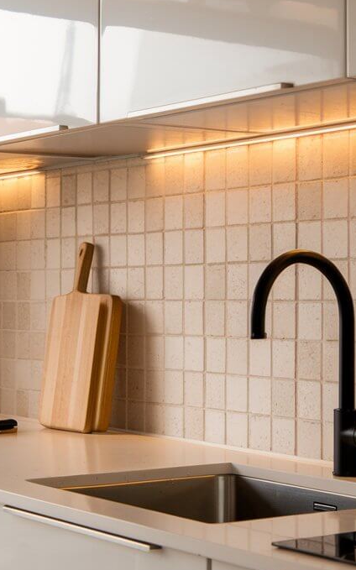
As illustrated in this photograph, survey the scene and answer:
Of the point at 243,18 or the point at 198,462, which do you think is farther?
the point at 198,462

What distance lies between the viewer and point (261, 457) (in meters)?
2.36

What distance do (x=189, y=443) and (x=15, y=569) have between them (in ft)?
2.36

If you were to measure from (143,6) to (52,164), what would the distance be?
95cm

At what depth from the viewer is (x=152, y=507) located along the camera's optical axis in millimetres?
2194

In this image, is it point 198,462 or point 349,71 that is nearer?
point 349,71

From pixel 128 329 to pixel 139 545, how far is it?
121 cm

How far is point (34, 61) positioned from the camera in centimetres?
248

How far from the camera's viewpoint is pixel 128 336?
284 cm

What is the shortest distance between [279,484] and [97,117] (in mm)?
809

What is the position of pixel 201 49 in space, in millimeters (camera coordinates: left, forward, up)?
(-42, 2029, 418)

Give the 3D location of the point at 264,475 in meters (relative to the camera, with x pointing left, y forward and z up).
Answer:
(-0.17, 2.21, -0.37)

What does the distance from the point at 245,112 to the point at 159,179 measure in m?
0.66

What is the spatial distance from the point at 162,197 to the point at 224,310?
0.35m

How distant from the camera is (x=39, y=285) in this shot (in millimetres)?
3133

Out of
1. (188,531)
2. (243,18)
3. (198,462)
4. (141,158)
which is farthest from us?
(141,158)

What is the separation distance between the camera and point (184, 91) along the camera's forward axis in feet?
6.81

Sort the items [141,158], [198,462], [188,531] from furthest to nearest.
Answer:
1. [141,158]
2. [198,462]
3. [188,531]

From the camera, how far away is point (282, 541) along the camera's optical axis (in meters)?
1.51

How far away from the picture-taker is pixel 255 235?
2.47 meters

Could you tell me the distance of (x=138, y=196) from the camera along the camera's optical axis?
282cm

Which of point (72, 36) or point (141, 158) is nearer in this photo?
point (72, 36)

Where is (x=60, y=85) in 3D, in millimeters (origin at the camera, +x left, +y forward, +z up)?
(247, 2402, 421)
